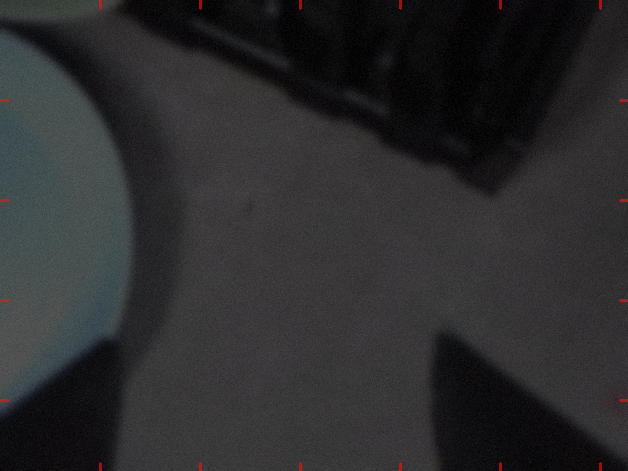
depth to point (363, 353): 13.8 in
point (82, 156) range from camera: 14.0 in
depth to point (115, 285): 13.6 in
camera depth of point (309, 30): 12.9 in
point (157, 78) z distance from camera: 14.5 in
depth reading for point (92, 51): 14.6 in
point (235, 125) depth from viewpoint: 14.3 in
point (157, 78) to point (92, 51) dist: 1.3 in
